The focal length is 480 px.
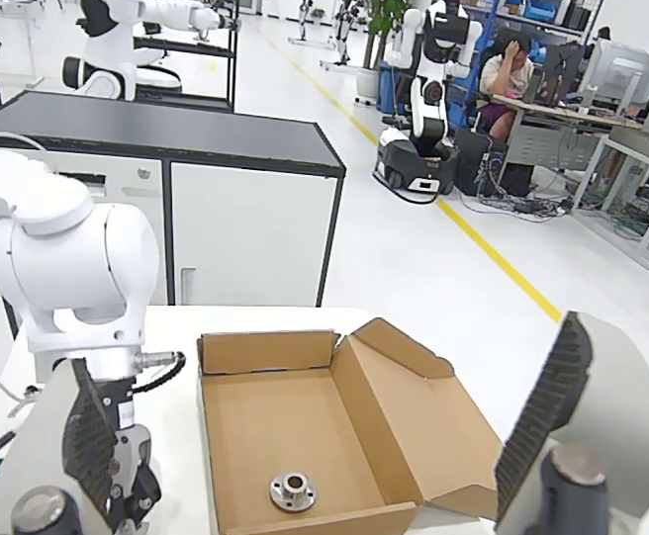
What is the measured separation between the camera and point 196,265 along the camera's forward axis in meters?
1.111

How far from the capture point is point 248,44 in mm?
5934

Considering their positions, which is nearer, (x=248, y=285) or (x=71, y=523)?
(x=71, y=523)

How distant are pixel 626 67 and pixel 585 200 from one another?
108.9 centimetres

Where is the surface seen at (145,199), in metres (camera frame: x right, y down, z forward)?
(-0.376, -0.135, 1.015)

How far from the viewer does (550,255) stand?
3173 millimetres

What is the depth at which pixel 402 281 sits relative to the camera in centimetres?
250.5

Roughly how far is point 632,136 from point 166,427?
165.56 inches

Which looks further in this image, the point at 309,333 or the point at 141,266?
the point at 309,333

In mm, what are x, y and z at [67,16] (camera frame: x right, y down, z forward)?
(-2742, -2635, 5396)

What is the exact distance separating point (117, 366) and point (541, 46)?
175.39 inches

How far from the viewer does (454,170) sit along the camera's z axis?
374.7 centimetres

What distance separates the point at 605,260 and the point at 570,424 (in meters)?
3.742

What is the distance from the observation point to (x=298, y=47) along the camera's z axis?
6.489 meters

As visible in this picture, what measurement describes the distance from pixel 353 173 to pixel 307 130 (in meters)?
2.595

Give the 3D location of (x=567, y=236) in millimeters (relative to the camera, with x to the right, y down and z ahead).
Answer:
(1787, -230, 3560)

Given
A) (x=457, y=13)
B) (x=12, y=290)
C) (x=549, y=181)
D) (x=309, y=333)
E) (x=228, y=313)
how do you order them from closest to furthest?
(x=12, y=290) < (x=309, y=333) < (x=228, y=313) < (x=457, y=13) < (x=549, y=181)

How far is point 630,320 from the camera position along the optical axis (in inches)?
102.43

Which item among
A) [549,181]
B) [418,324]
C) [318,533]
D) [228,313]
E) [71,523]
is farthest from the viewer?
[549,181]

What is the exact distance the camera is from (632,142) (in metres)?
3.669

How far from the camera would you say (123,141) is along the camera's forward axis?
0.975m

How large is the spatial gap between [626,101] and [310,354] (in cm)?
443.9
